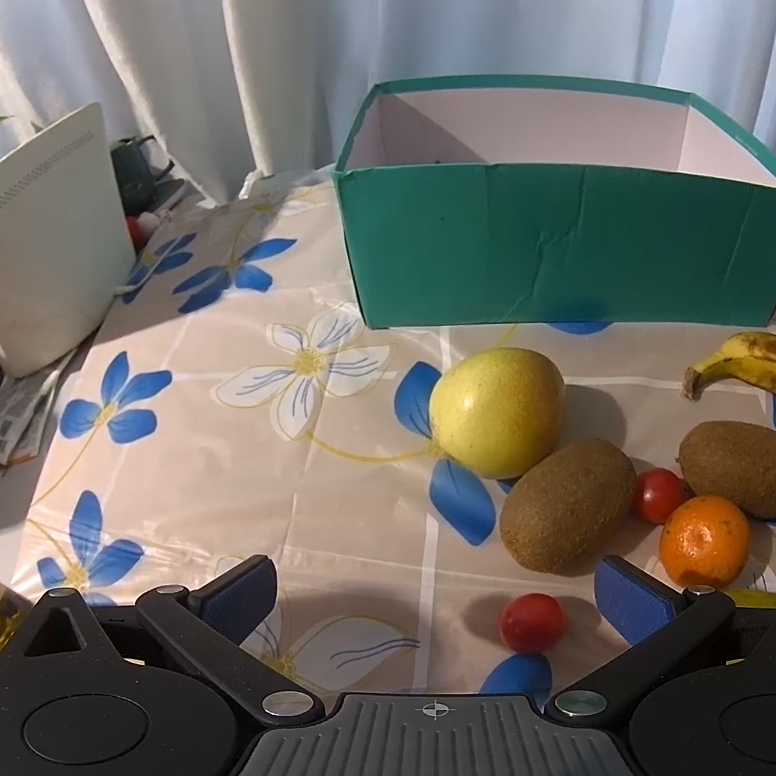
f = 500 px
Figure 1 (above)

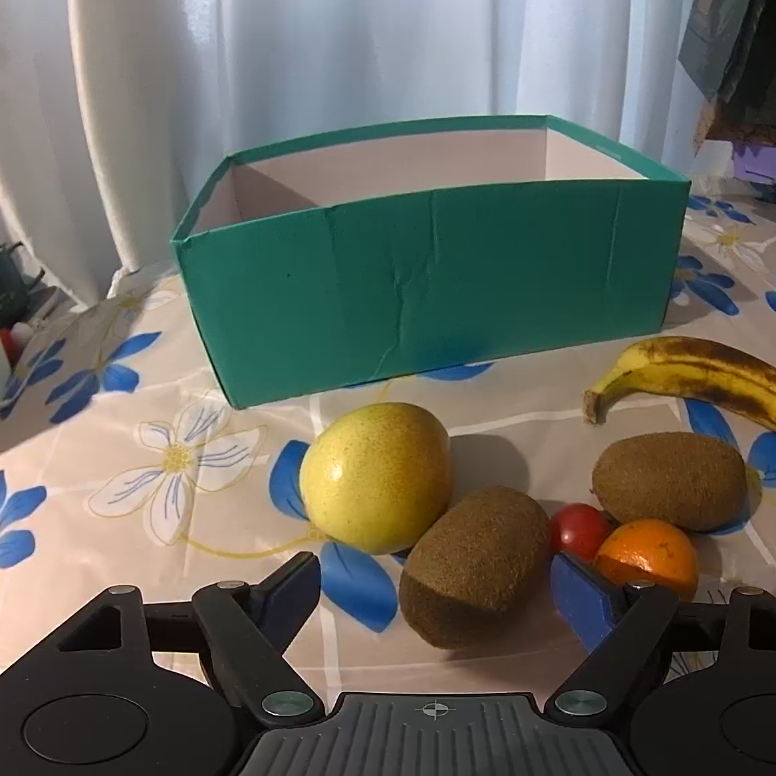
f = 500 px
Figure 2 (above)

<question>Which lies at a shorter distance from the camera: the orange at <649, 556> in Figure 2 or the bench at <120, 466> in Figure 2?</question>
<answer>The orange sits closer.</answer>
